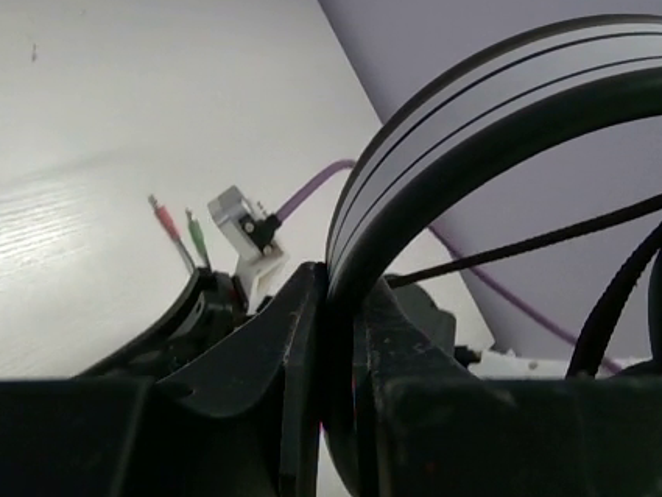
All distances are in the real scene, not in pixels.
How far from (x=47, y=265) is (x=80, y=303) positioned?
39 millimetres

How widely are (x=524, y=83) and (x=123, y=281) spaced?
0.483m

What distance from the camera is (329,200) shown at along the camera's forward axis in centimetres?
74.4

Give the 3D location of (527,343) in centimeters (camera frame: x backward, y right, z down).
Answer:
(-87.4, 28.4, 13.7)

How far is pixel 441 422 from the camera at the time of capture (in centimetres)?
3.3

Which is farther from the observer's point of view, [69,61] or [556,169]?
[556,169]

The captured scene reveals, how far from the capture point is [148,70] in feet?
2.057

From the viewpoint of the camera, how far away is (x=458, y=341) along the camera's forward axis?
0.829 metres

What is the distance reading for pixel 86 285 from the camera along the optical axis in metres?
0.513

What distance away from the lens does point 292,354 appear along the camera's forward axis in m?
0.091

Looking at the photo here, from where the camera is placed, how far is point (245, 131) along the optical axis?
69.1 centimetres

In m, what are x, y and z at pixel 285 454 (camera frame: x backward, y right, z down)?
(-0.075, -0.005, 0.025)

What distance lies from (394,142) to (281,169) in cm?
59.8

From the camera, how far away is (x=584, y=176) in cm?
74.9

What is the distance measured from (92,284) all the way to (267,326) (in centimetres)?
45.3

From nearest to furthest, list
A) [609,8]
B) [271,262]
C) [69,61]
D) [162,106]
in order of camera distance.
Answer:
[271,262]
[69,61]
[162,106]
[609,8]

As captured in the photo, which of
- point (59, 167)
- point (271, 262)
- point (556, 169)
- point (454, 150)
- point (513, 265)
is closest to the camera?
point (454, 150)

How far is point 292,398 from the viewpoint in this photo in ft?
0.264

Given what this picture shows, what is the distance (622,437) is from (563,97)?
78mm

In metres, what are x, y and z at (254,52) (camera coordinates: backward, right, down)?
(-0.746, -0.094, -0.243)

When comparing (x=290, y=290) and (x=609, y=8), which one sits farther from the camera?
(x=609, y=8)

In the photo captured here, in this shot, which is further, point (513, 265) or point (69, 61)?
point (513, 265)

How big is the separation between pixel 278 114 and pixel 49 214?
1.023 ft
